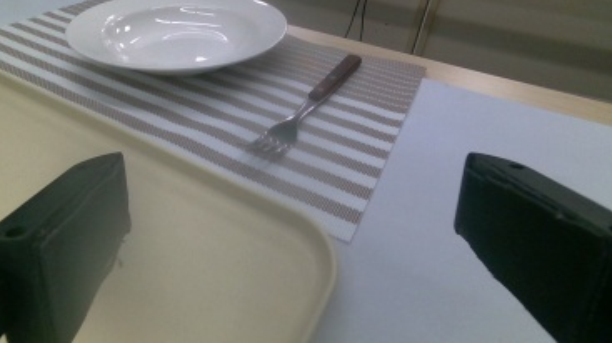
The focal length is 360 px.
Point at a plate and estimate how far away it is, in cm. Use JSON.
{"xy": [175, 27], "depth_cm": 41.2}
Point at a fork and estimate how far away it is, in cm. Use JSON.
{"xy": [307, 107], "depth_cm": 30.2}
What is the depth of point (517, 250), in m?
0.07
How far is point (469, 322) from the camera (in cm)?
16.5
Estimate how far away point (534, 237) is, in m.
0.06
